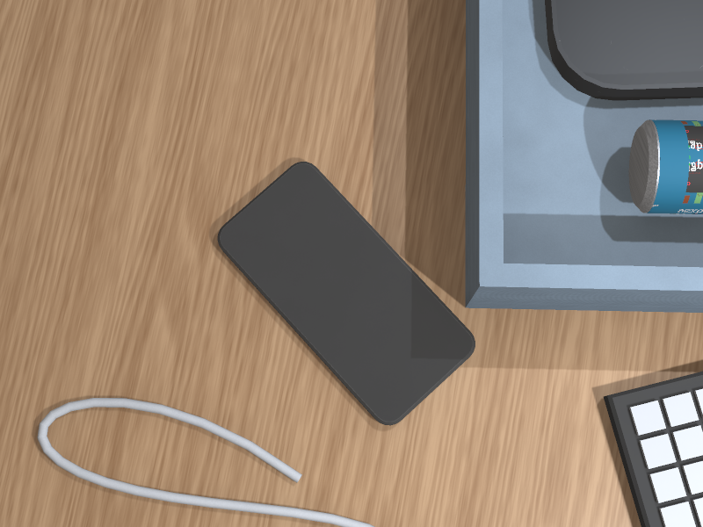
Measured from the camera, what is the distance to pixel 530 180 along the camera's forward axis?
25.56 inches

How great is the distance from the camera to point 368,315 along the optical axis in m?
0.63

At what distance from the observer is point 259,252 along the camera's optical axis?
0.64 metres

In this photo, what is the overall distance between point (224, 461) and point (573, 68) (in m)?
0.30

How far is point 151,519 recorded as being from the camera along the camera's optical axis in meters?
0.62

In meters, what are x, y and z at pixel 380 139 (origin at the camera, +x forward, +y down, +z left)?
(0.657, -0.075, -0.017)

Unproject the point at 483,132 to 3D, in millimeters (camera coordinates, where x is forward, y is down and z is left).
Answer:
(580, -70, -70)

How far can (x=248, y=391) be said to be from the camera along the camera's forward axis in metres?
0.63

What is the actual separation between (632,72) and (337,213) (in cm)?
19.8

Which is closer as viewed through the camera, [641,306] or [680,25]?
[641,306]

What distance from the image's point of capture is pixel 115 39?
0.67m

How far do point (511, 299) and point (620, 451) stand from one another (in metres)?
0.11

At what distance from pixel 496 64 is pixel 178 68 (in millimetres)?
200

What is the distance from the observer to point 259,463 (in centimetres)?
62.2

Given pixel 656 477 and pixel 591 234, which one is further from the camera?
pixel 591 234

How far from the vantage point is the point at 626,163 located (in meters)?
0.65
